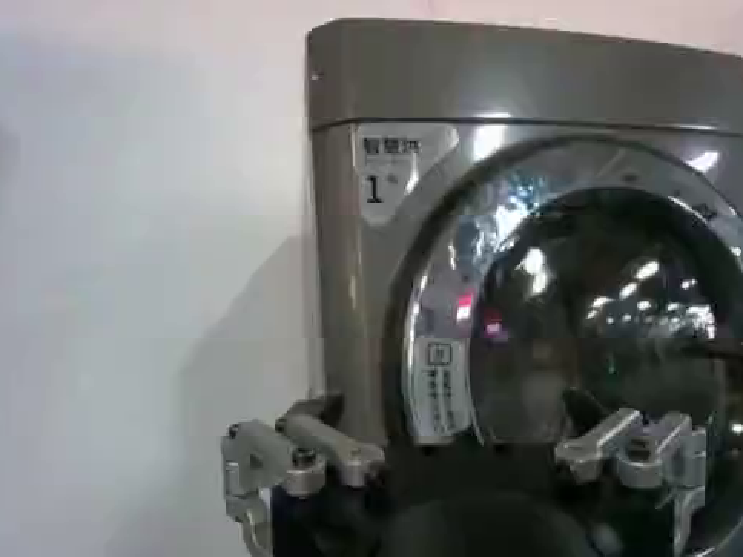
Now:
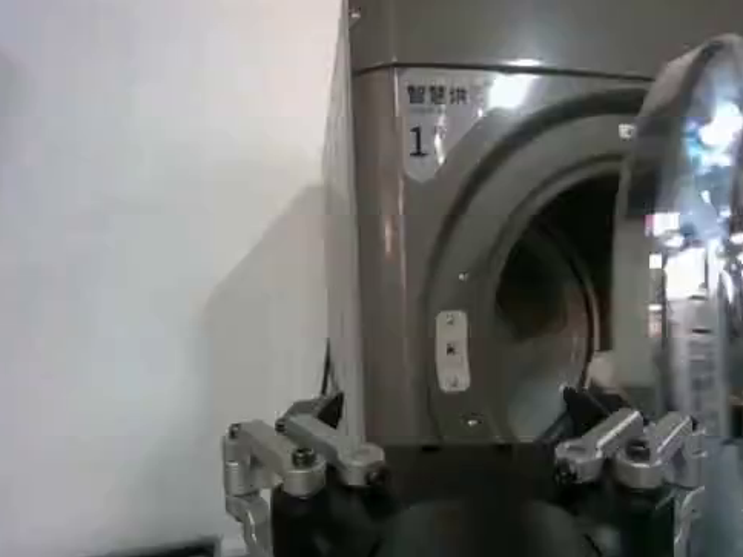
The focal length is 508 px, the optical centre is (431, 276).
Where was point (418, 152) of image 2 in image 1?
[374, 199]
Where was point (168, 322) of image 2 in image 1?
[150, 378]
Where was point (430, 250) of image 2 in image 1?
[390, 290]
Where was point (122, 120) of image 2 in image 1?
[107, 182]
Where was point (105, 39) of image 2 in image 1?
[92, 107]
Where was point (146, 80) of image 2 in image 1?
[131, 143]
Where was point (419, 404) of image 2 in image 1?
[384, 440]
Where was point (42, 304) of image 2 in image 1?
[22, 364]
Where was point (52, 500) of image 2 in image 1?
out of view
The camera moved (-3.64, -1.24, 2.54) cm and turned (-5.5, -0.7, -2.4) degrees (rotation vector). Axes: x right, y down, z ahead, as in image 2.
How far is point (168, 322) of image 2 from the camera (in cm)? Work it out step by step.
In image 1: (150, 378)
Lens distortion: small
Corrected for the turn = (150, 378) rotated by (5.5, 0.7, 2.4) degrees = (159, 316)
Disparity in x = 159 − 168 = -9 px, too small to triangulate
Estimated depth ≈ 119.3 cm
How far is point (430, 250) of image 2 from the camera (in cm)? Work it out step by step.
In image 1: (390, 290)
Lens distortion: small
Corrected for the turn = (390, 290) rotated by (5.5, 0.7, 2.4) degrees = (397, 240)
Disparity in x = 397 − 430 = -33 px
Pixels from centre = 397 − 431 = -34 px
Depth = (focal length × move right − pixels from centre × move ahead) ÷ disparity = (508 × (-3.64) − (-34) × 2.54) ÷ (-33) = (-1849.12 − (-86.36)) ÷ (-33) = -1762.76 ÷ (-33) = 53.4 cm
